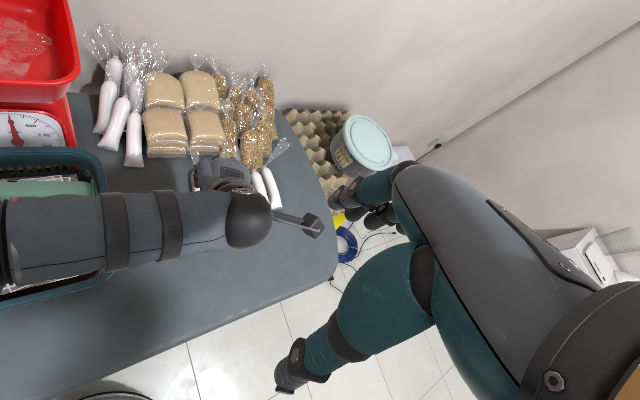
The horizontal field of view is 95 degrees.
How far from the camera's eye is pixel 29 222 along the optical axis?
0.611 feet

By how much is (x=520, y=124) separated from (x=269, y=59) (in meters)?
1.725

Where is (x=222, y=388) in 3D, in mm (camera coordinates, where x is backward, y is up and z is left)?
(-1089, -697, 361)

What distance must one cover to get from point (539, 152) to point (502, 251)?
2120 mm

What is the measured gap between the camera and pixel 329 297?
1.481 meters

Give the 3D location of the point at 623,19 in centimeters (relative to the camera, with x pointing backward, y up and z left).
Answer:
(-130.4, 80.0, -134.4)

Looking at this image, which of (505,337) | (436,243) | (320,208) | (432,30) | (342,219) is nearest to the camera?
(505,337)

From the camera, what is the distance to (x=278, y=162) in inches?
31.43

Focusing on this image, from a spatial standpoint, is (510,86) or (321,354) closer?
(321,354)

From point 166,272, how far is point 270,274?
0.689ft

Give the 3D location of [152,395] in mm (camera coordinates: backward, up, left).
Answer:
(-977, -649, 556)

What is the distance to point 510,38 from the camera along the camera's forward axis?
43.28 inches

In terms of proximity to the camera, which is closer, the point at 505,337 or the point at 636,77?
the point at 505,337

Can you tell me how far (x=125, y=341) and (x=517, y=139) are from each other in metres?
2.143

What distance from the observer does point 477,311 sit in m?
0.072

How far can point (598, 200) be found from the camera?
62.47 inches

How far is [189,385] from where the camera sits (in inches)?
40.94

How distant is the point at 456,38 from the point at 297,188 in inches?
28.99

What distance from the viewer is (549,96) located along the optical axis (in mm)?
1680

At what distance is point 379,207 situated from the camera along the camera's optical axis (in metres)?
0.222

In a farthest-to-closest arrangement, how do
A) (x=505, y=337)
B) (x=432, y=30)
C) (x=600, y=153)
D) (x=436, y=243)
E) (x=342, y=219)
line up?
(x=600, y=153)
(x=342, y=219)
(x=432, y=30)
(x=436, y=243)
(x=505, y=337)

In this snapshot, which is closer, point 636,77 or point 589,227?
point 636,77

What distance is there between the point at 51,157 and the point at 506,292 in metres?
0.605
